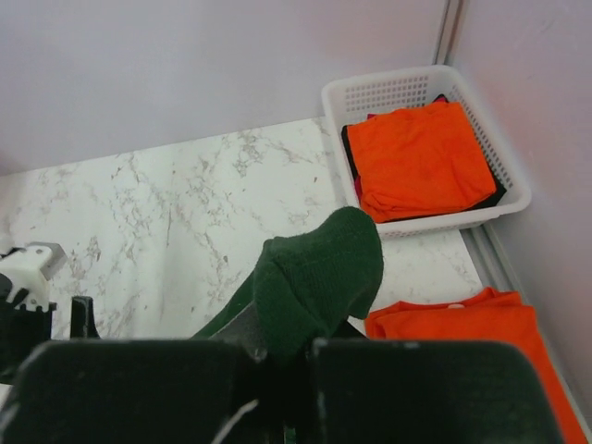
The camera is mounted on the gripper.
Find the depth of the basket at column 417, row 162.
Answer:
The basket at column 417, row 162 sits about 24.9 in away.
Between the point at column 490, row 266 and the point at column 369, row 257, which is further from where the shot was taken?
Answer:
My answer is the point at column 490, row 266.
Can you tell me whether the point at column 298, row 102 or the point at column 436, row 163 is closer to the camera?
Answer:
The closer one is the point at column 436, row 163.
